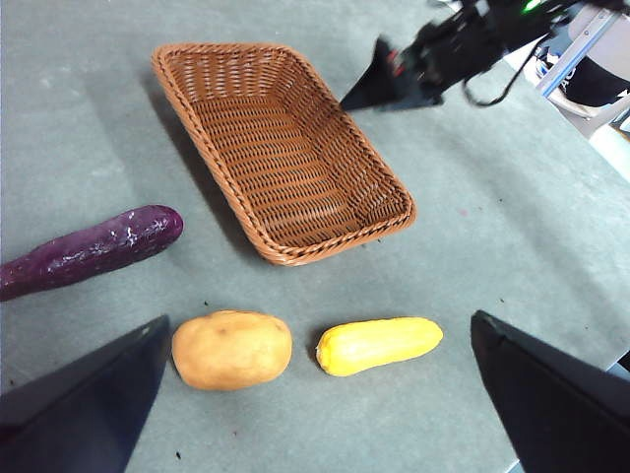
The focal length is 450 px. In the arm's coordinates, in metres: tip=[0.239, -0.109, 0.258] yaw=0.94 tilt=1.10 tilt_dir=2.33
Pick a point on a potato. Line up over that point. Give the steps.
Potato: at (232, 349)
Going straight down, the gripper lands: below the image
Error right in the image ~ -0.002 m
Error up in the image ~ 0.084 m
Image right, in the arm's axes = (cos(yaw), sin(yaw)) = (cos(0.94), sin(0.94)) = (0.590, 0.808)
Image up, in the arm's axes = (-sin(yaw), cos(yaw)) = (-0.808, 0.590)
Move = error right * image right + error up * image up = -0.002 * (0.590, 0.808) + 0.084 * (-0.808, 0.590) = (-0.069, 0.048) m
Goal = tip + move = (0.239, -0.109) + (-0.069, 0.048) = (0.170, -0.061) m
Distance to move = sqrt((-0.069)**2 + 0.048**2) = 0.084 m
Already lined up (within 0.02 m)? 0.084 >= 0.02, so no
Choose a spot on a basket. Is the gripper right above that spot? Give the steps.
Basket: at (285, 148)
Going straight down, the gripper lands: below the image
Error right in the image ~ 0.034 m
Error up in the image ~ 0.378 m
Image right, in the arm's axes = (cos(yaw), sin(yaw)) = (cos(0.94), sin(0.94)) = (0.590, 0.808)
Image up, in the arm's axes = (-sin(yaw), cos(yaw)) = (-0.808, 0.590)
Move = error right * image right + error up * image up = 0.034 * (0.590, 0.808) + 0.378 * (-0.808, 0.590) = (-0.285, 0.250) m
Goal = tip + move = (0.239, -0.109) + (-0.285, 0.250) = (-0.046, 0.141) m
Distance to move = sqrt((-0.285)**2 + 0.250**2) = 0.379 m
Lined up (within 0.02 m)? 0.379 >= 0.02, so no
